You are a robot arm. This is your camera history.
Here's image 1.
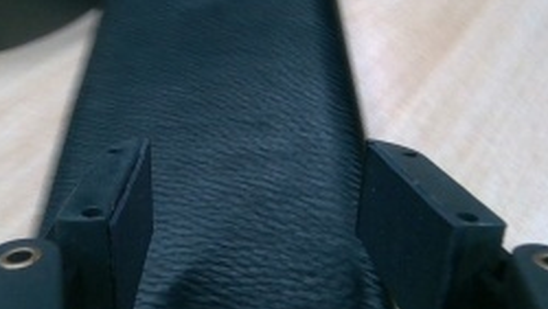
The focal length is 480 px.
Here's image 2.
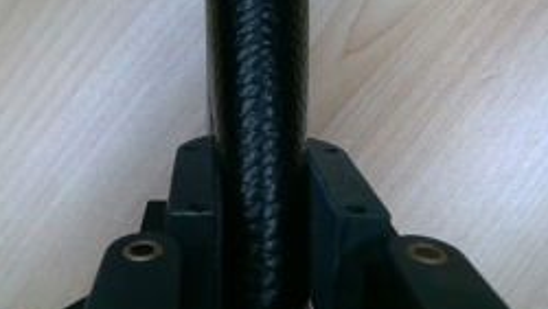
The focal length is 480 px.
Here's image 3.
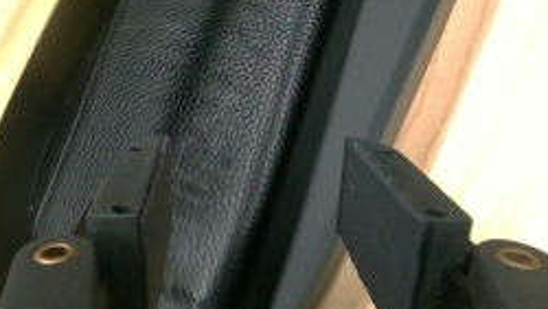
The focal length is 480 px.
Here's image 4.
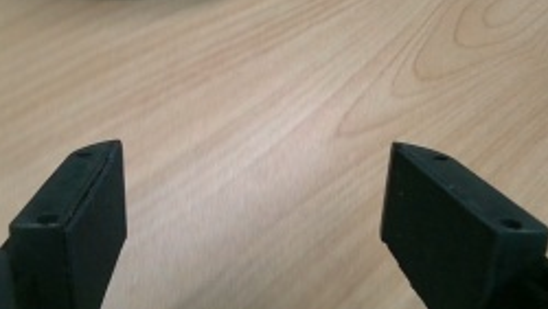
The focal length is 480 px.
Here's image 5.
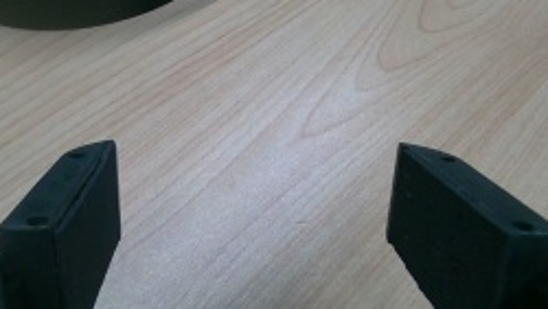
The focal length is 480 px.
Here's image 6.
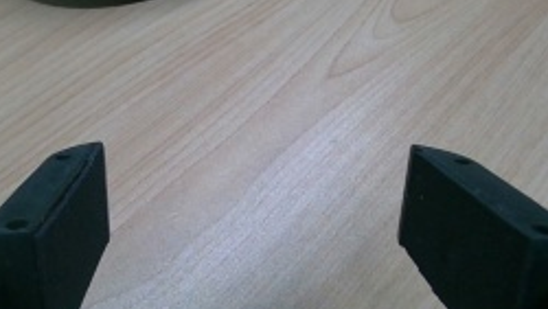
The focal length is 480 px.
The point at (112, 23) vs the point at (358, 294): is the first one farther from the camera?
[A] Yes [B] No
A

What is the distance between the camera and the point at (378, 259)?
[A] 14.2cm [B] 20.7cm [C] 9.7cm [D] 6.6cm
A

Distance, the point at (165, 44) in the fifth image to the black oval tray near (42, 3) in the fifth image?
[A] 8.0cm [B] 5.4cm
B

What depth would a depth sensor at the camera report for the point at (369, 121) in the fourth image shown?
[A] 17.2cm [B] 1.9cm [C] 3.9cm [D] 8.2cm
A

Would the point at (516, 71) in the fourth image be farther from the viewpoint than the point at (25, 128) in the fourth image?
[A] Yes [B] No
A

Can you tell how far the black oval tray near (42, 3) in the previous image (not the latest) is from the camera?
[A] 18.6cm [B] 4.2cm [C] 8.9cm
A

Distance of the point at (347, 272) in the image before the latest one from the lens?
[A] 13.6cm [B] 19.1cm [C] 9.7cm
A

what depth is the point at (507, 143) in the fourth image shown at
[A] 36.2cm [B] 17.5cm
B

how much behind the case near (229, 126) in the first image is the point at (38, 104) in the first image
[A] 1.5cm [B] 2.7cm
B

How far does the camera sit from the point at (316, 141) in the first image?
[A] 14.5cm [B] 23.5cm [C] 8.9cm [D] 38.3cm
A

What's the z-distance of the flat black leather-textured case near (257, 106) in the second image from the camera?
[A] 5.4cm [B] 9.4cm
B

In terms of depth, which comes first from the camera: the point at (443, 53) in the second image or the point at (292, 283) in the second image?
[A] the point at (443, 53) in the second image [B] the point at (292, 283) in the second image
B

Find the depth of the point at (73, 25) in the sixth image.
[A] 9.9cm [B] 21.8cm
B

